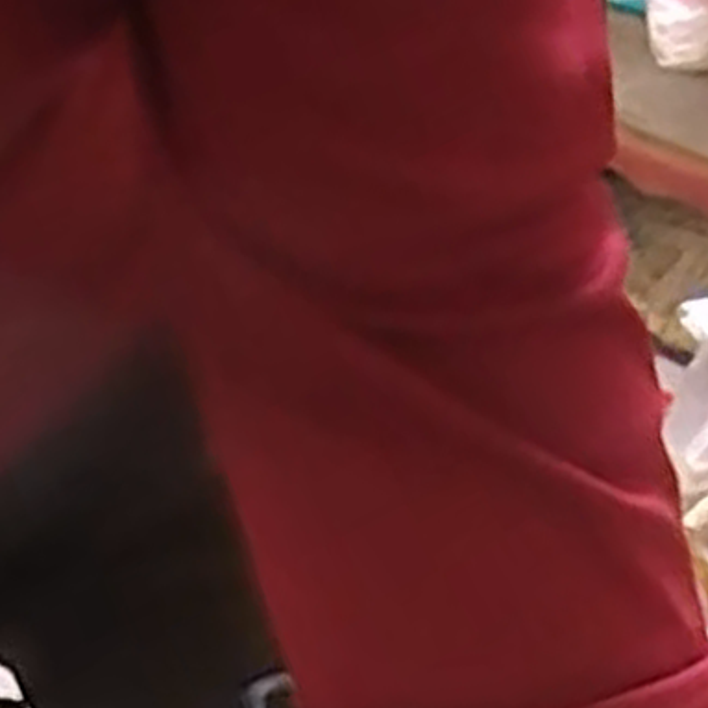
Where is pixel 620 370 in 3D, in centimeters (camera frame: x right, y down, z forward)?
(5.9, 0.4, 30.4)

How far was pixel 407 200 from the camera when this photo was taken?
26.8cm

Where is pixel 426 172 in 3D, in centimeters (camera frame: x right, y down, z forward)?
(1.4, -3.5, 26.3)

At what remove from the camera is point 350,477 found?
30.5cm

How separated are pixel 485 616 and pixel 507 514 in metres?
0.023

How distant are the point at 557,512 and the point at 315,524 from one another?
54 mm

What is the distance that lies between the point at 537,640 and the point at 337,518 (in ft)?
0.164

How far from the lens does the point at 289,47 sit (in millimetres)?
245

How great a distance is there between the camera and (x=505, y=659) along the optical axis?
0.303m

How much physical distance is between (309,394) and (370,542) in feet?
0.115

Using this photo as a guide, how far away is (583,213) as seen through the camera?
30.0cm

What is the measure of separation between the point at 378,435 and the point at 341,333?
0.024m

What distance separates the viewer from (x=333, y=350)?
29.5cm

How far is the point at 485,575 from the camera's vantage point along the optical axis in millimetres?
300

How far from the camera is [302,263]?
0.937 feet

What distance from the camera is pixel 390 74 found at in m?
0.247

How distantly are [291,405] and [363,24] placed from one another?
0.311ft

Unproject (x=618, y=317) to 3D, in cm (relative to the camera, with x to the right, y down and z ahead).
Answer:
(5.9, -0.8, 30.5)
